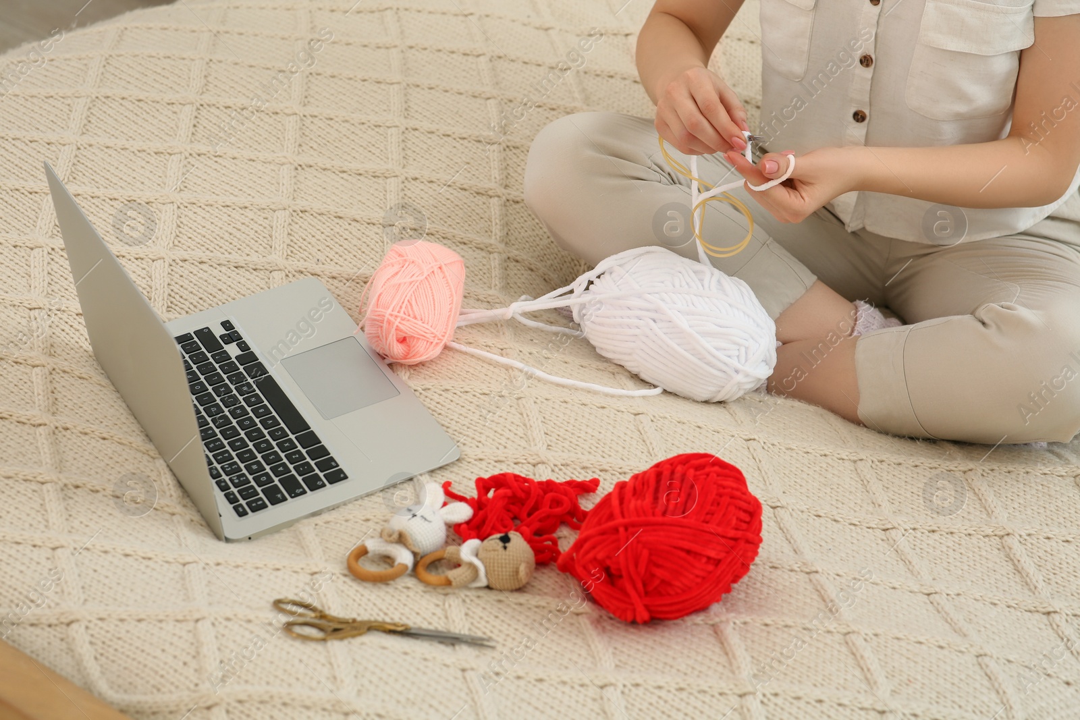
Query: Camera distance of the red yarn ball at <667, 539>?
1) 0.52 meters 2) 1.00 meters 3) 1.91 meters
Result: 2
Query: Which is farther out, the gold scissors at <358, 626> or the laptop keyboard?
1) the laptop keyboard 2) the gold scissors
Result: 1
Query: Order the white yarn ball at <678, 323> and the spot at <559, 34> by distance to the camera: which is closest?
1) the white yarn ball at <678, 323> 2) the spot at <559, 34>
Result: 1
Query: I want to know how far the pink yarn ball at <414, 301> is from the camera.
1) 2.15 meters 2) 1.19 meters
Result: 2
